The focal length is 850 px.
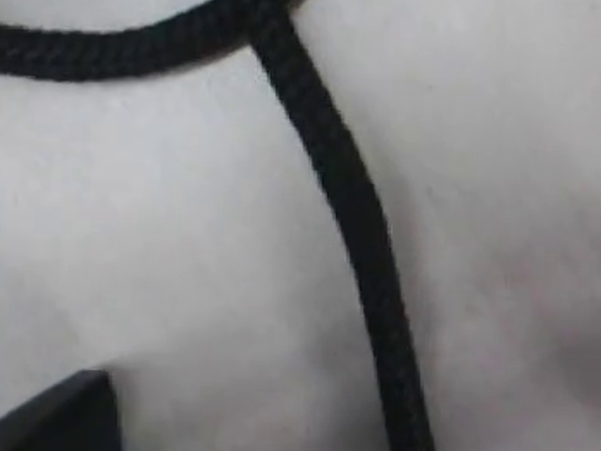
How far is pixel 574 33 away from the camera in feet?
0.38

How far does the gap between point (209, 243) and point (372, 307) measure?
2.5 cm

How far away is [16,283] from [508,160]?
0.239 ft

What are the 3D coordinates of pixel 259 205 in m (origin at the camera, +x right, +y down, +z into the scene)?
(-0.006, -0.003, 0.123)

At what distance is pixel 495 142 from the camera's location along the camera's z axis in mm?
118

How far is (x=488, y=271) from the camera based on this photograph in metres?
0.12

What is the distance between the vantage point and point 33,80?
123 mm

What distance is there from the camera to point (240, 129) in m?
0.12

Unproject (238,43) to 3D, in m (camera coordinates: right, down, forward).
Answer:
(-0.008, -0.025, 0.120)

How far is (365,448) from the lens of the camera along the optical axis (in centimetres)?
12.6

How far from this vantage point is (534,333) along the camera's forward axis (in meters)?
0.12

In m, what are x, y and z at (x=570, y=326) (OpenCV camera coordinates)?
(0.040, 0.015, 0.121)

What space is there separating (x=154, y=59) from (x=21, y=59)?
1.8 centimetres

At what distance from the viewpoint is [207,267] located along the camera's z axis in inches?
4.92

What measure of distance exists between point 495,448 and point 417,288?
2.7 centimetres

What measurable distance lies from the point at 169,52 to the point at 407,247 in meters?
0.04

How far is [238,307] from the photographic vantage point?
0.12 m
